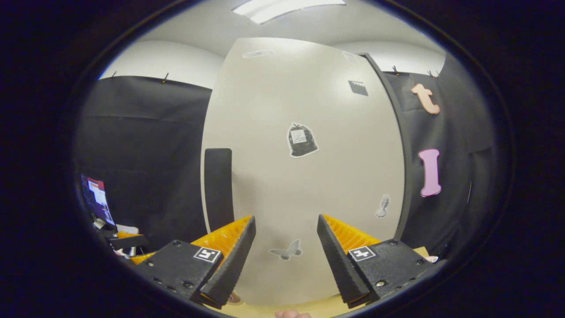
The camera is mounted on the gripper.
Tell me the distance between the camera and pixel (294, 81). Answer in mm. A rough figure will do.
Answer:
Roughly 218 mm.
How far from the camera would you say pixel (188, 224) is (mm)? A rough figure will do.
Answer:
It's roughly 650 mm from the lens.
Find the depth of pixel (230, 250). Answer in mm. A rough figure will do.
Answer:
Estimated at 80 mm.
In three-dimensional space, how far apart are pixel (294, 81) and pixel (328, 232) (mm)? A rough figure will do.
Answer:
Looks like 263 mm.
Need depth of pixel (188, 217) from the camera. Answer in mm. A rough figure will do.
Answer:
It's roughly 665 mm from the lens.
